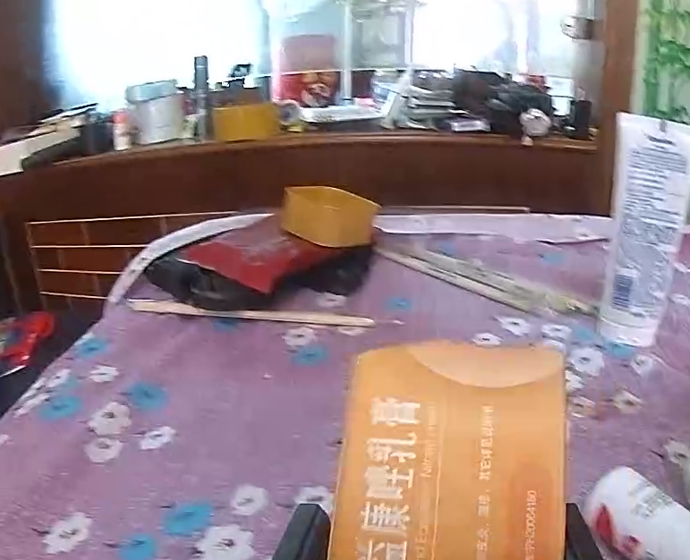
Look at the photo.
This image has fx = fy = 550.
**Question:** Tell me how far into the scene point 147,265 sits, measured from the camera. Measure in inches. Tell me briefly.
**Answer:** 18.4 in, roughly.

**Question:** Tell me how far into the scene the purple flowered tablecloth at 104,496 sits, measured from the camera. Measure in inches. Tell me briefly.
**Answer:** 9.2 in, roughly.

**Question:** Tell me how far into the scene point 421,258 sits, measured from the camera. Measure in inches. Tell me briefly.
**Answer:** 20.1 in, roughly.

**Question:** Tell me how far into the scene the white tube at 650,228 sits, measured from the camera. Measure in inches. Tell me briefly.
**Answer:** 12.8 in, roughly.

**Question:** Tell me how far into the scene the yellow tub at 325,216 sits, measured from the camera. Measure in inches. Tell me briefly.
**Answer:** 16.7 in, roughly.

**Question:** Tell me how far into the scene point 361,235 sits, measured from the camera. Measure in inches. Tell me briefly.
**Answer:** 17.4 in, roughly.

